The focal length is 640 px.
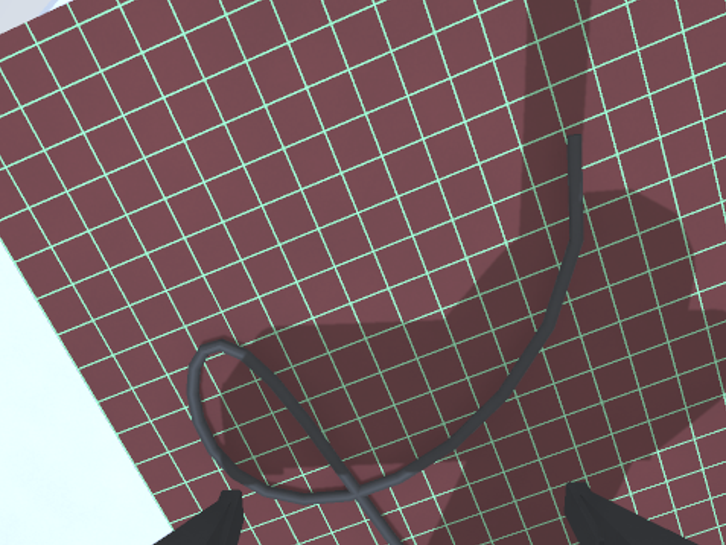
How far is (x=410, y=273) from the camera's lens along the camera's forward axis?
0.18 m

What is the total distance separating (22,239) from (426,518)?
0.15m

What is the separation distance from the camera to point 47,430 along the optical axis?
0.19 meters

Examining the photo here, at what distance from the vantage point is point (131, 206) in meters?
0.17

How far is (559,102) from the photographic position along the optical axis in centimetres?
16.9

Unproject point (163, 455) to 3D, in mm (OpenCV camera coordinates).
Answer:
(-62, 57, 194)

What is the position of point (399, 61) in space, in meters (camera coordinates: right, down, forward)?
(0.009, -0.054, 0.165)

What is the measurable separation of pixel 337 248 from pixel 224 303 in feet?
0.12

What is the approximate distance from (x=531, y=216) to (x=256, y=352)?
3.43 inches

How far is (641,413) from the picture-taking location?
0.20 m

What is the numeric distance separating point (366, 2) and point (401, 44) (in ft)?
0.04

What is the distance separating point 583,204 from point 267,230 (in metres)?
0.09

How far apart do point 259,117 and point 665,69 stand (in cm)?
10.6

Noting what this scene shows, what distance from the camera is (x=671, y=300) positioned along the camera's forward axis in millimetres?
185

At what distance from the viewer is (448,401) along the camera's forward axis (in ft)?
0.63

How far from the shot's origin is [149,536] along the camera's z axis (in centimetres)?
20.3

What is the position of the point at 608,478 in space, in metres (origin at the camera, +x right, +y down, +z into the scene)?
(0.077, 0.065, 0.201)

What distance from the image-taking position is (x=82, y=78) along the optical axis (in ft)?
0.54
